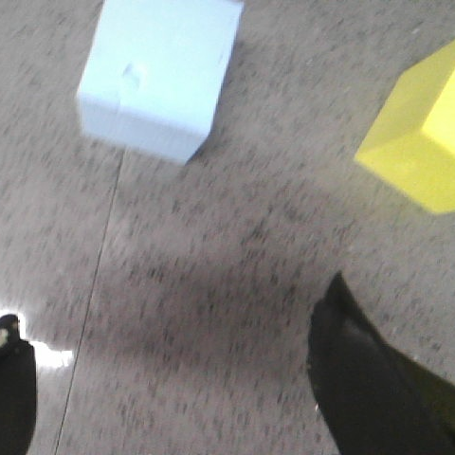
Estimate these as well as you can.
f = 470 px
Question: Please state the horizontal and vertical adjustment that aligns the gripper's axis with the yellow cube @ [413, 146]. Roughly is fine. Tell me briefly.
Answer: Shift 12 centimeters right and 2 centimeters up.

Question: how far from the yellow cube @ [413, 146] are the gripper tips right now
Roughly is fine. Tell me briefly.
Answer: 18 centimeters from the fingertips.

